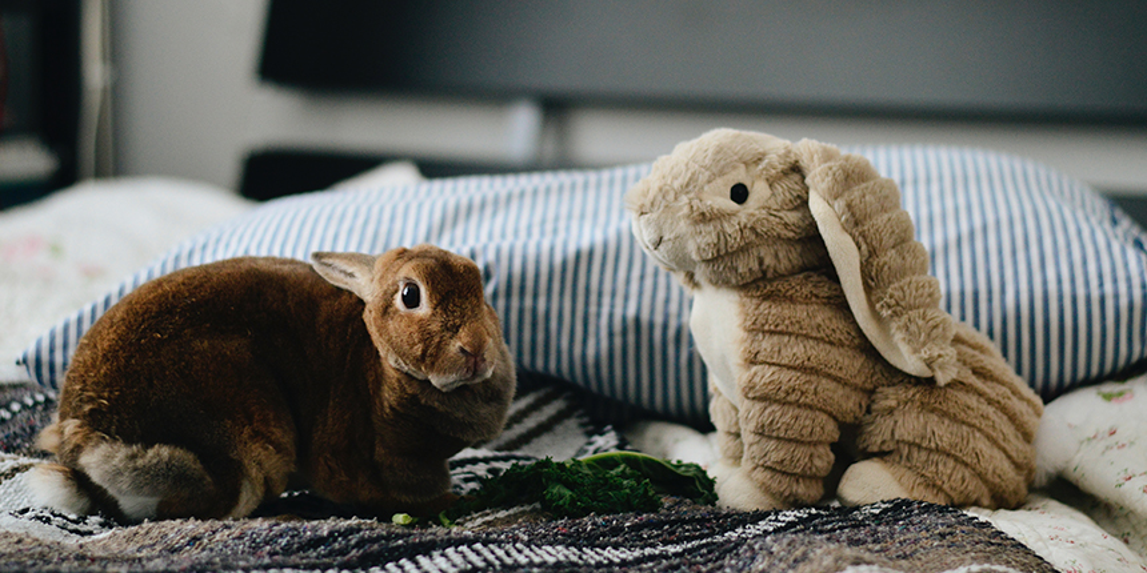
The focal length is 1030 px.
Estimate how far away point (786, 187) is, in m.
0.676
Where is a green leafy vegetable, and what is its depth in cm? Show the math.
Location: (590, 487)
Endpoints: (440, 516), (710, 479)
Size in pixels = sqrt((710 - 440)**2 + (516 - 479)**2) = 273 px
Real size ~ 18.4 cm
Depth = focal length * real size / size in pixels = 1030 * 18.4 / 273 = 69.4 cm
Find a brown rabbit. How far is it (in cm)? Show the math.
Location: (282, 385)
Endpoints: (42, 437), (502, 345)
Size in pixels = sqrt((502 - 42)**2 + (437 - 345)**2) = 469 px
Real size ~ 28.8 cm
Depth = focal length * real size / size in pixels = 1030 * 28.8 / 469 = 63.2 cm
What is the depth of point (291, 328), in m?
0.651
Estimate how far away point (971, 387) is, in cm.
68.9
